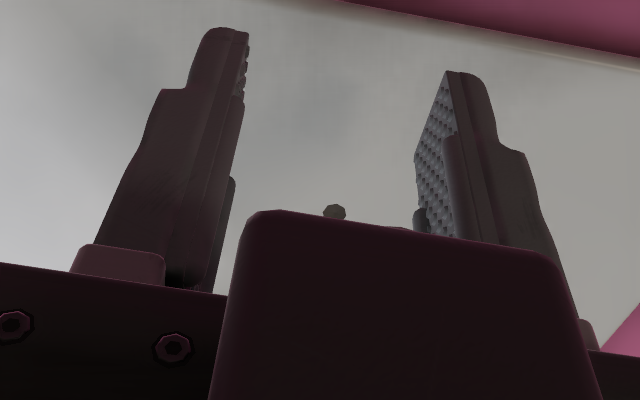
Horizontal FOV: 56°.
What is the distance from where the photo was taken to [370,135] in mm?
193

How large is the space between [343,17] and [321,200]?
0.224 feet

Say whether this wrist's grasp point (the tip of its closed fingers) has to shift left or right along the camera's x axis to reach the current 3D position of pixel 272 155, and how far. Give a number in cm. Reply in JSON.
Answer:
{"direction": "left", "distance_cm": 2.0}

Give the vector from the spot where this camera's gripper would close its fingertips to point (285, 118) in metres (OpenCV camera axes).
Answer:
(-0.015, 0.001, 0.034)

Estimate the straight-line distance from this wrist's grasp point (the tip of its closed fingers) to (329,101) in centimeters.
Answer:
2.9

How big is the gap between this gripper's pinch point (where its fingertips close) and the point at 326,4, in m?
0.029

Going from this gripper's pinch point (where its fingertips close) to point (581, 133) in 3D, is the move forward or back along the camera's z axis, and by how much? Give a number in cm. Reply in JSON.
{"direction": "forward", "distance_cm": 3.3}

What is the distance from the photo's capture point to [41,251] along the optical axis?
23.6 centimetres

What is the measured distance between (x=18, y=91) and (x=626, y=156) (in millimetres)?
192

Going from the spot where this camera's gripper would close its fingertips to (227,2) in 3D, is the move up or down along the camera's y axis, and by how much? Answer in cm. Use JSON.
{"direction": "up", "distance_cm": 2.7}

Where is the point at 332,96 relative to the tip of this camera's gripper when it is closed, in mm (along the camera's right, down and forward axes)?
(-1, -5, 28)

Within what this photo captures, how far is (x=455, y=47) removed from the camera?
171 millimetres

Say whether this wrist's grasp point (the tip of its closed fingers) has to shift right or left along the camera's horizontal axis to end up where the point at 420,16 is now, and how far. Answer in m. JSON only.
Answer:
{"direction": "right", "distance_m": 0.024}

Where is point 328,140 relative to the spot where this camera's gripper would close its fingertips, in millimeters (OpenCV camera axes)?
(-2, 7, 39)

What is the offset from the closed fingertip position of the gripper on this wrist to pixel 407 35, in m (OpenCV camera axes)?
(0.020, -0.020, 0.013)

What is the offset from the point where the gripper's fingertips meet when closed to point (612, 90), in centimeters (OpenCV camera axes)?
(8.2, -0.6, 2.3)

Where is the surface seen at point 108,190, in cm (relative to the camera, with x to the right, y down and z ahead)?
(-7.4, -0.3, 21.3)

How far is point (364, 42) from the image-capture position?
171mm

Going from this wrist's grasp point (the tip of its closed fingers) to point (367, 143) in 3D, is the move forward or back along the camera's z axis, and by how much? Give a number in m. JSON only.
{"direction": "forward", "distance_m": 0.039}
